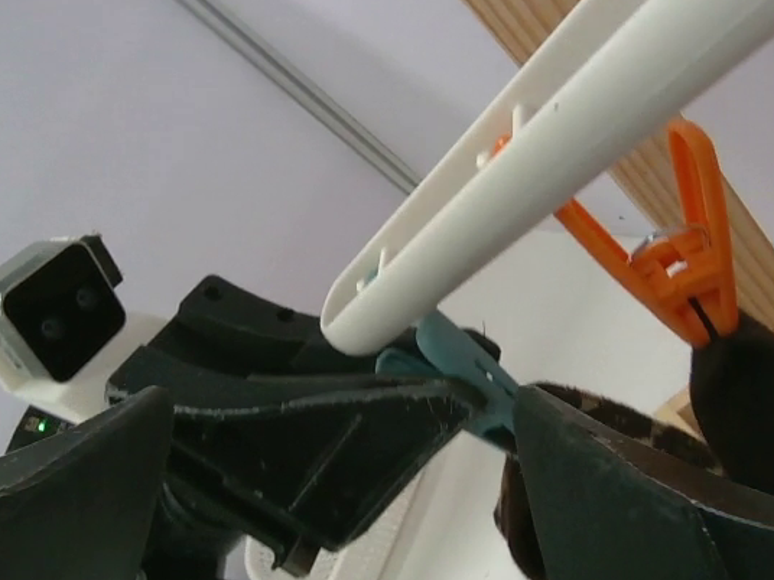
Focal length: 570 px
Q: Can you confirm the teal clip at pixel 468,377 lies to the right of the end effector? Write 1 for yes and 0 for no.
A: 1
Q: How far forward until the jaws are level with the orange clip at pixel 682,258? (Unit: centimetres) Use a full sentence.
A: Along where the gripper points, the separation between its tips and the orange clip at pixel 682,258 is 2.0 centimetres.
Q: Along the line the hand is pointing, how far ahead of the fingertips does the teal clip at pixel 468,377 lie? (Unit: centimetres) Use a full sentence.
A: Along the gripper's pointing direction, the teal clip at pixel 468,377 lies ahead of the fingertips by 1.0 centimetres.
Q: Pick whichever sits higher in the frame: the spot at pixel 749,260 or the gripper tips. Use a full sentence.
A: The spot at pixel 749,260 is higher in the frame.
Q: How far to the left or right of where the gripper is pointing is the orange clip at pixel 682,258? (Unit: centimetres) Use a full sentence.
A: The left/right gap between the gripper fingers and the orange clip at pixel 682,258 measures 8.5 centimetres to the right.
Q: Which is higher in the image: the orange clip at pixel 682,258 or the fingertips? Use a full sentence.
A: In the image, the orange clip at pixel 682,258 appears higher than the fingertips.
